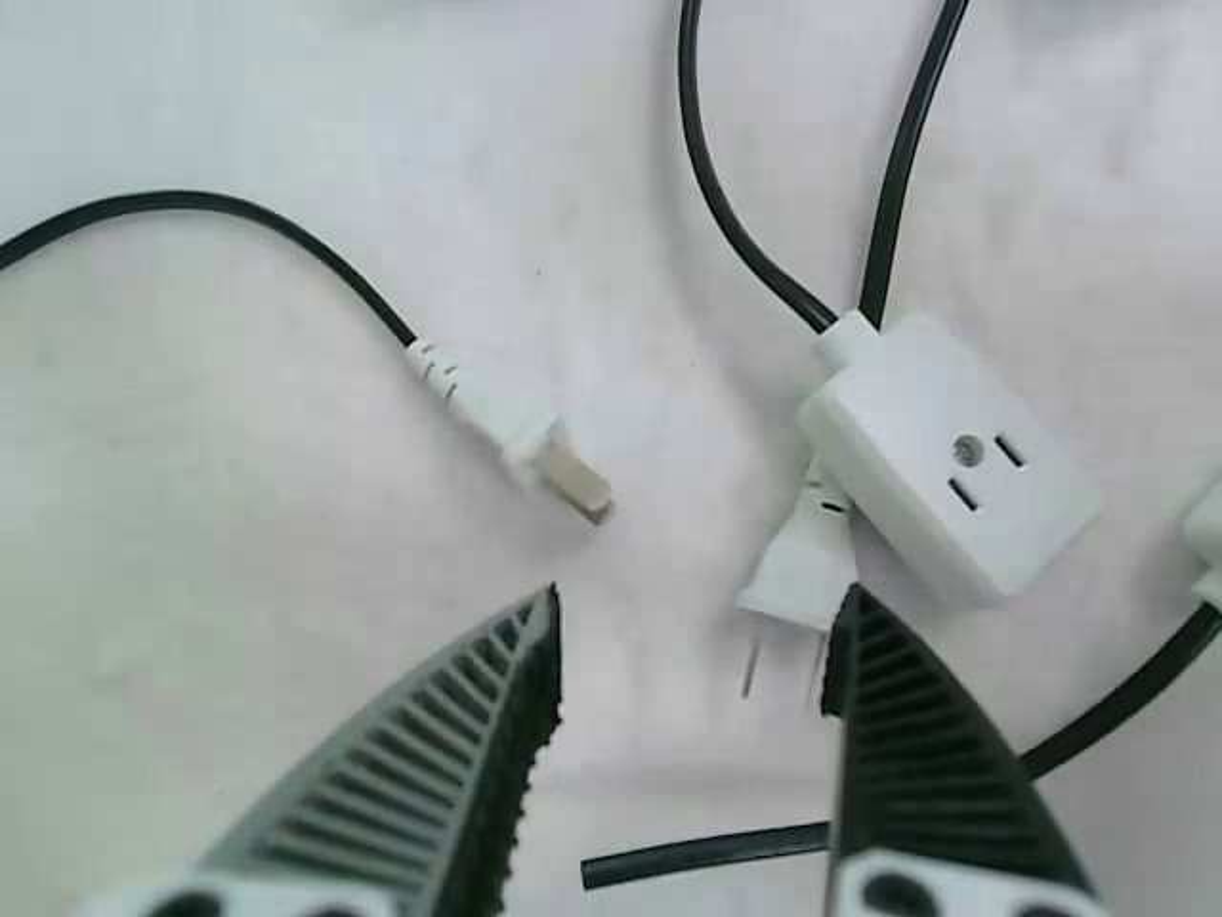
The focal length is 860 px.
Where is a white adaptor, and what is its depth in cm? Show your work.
Location: (974, 491)
Opposite edges: (827, 331), (1041, 568)
Span in the image = sqrt((1041 - 827)^2 + (568 - 331)^2) = 319 px
True span ≈ 5.5 cm
Distance = focal length * true span / span in the image = 860 * 5.5 / 319 = 14.8 cm
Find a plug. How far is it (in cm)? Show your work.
Location: (527, 434)
Opposite edges: (493, 445), (539, 402)
Span in the image = sqrt((539 - 493)^2 + (445 - 402)^2) = 63 px
True span ≈ 1.2 cm
Distance = focal length * true span / span in the image = 860 * 1.2 / 63 = 16.4 cm
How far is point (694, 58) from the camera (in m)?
0.181
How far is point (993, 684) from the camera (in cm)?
16.6
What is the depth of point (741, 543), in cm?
17.4
